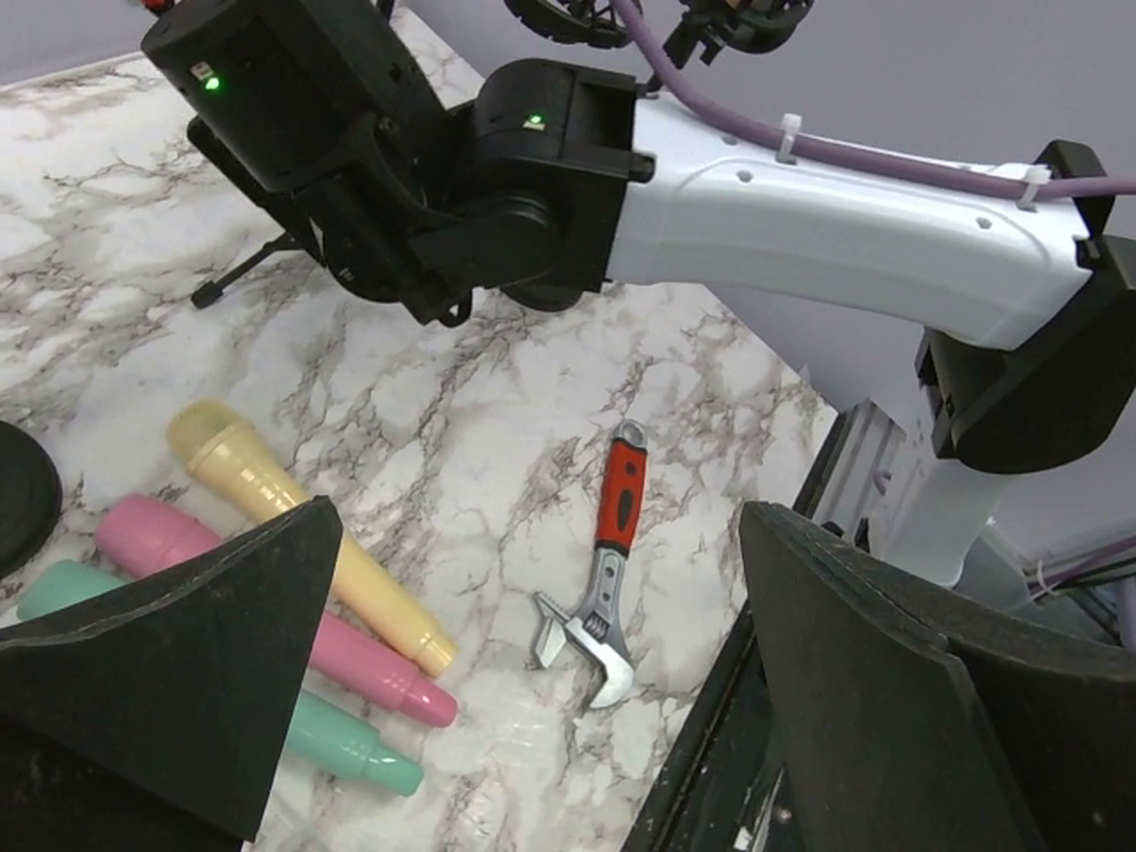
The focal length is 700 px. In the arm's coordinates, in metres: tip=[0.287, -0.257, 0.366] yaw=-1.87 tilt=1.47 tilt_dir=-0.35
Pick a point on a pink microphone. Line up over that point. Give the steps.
Pink microphone: at (144, 533)
Going straight down, the gripper lands at: (317, 747)
Offset right in the picture ≈ -0.116 m
Offset up in the picture ≈ 0.101 m
Picture right, in the arm's axes = (cos(yaw), sin(yaw)) = (cos(-1.87), sin(-1.87)) = (-0.295, -0.956)
Picture up, in the arm's axes = (-sin(yaw), cos(yaw)) = (0.956, -0.295)
Move = offset right × picture right + offset up × picture up = -0.116 × (-0.295, -0.956) + 0.101 × (0.956, -0.295) = (0.131, 0.081) m
Goal = tip + move = (0.287, -0.257) + (0.131, 0.081) = (0.418, -0.176) m
Distance to move = √(0.131² + 0.081²) = 0.154 m
Lined up before the move (within 0.02 m)? 0.154 ≥ 0.02, so no
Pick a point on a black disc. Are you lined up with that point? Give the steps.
Black disc: at (29, 478)
Going straight down, the gripper lands at: (317, 747)
Offset right in the picture ≈ -0.186 m
Offset up in the picture ≈ 0.131 m
Picture right, in the arm's axes = (cos(yaw), sin(yaw)) = (cos(-1.87), sin(-1.87)) = (-0.295, -0.956)
Picture up, in the arm's axes = (-sin(yaw), cos(yaw)) = (0.956, -0.295)
Move = offset right × picture right + offset up × picture up = -0.186 × (-0.295, -0.956) + 0.131 × (0.956, -0.295) = (0.180, 0.139) m
Goal = tip + move = (0.287, -0.257) + (0.180, 0.139) = (0.467, -0.118) m
Distance to move = √(0.180² + 0.139²) = 0.227 m
Lined up (within 0.02 m)? 0.227 ≥ 0.02, so no
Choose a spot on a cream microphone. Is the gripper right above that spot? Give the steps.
Cream microphone: at (222, 451)
Going straight down, the gripper lands at: (317, 747)
Offset right in the picture ≈ -0.090 m
Offset up in the picture ≈ 0.160 m
Picture right, in the arm's axes = (cos(yaw), sin(yaw)) = (cos(-1.87), sin(-1.87)) = (-0.295, -0.956)
Picture up, in the arm's axes = (-sin(yaw), cos(yaw)) = (0.956, -0.295)
Move = offset right × picture right + offset up × picture up = -0.090 × (-0.295, -0.956) + 0.160 × (0.956, -0.295) = (0.180, 0.039) m
Goal = tip + move = (0.287, -0.257) + (0.180, 0.039) = (0.467, -0.218) m
Distance to move = √(0.180² + 0.039²) = 0.184 m
Lined up (within 0.02 m)? 0.184 ≥ 0.02, so no
